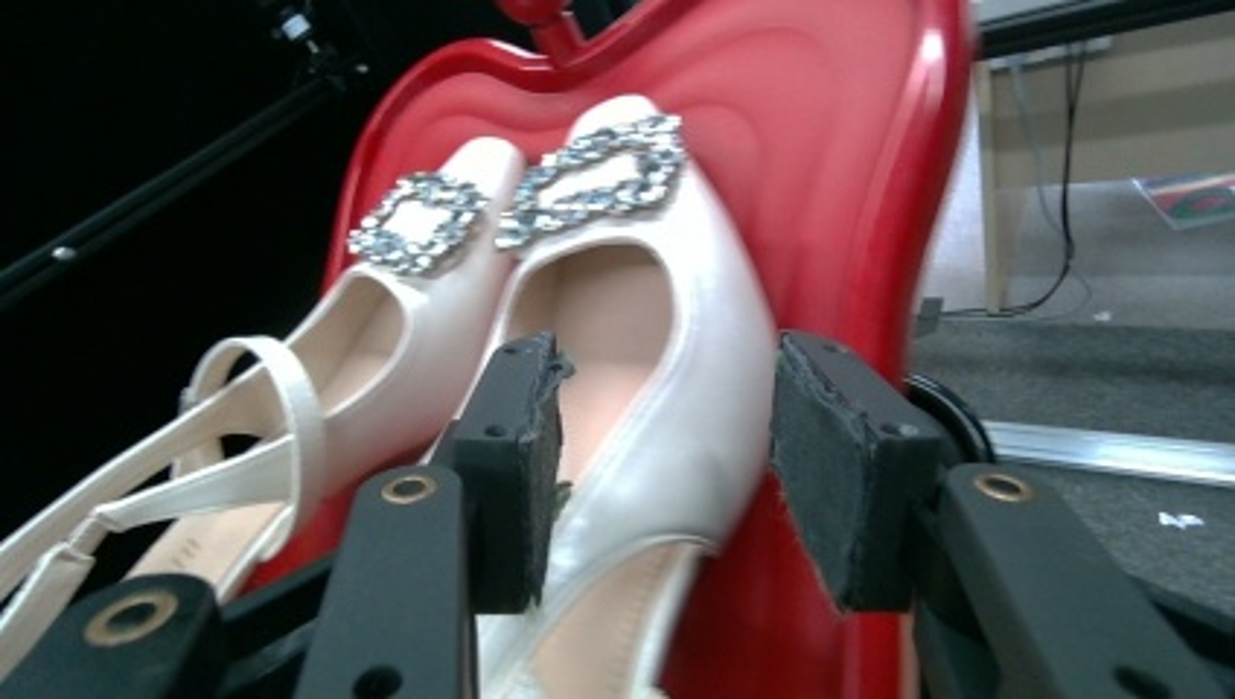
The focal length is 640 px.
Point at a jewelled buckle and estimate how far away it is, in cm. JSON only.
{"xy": [415, 257], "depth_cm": 21.1}
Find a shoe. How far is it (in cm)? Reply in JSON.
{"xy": [388, 403], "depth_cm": 20.5}
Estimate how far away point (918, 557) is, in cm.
7.2
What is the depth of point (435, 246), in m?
0.210
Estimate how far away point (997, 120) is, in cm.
120.6
